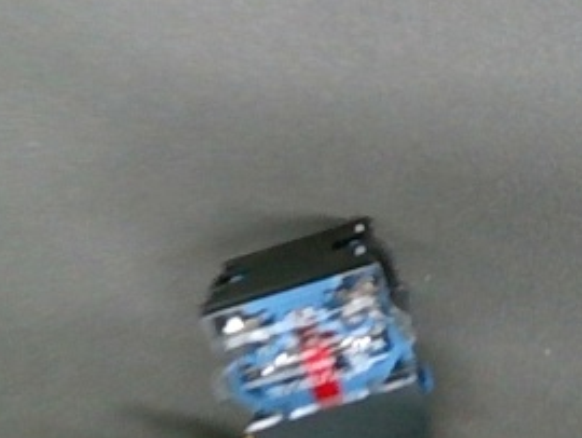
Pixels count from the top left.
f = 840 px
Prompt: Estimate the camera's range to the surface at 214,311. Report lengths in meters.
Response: approximately 0.148 m

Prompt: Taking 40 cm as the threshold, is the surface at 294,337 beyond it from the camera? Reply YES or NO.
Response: NO

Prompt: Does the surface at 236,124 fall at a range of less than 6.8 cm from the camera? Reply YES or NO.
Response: NO

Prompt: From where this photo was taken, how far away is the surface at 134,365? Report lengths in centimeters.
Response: approximately 17.8 cm

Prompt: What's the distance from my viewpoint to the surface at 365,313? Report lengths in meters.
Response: approximately 0.145 m

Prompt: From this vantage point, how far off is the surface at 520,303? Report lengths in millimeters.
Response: approximately 169 mm

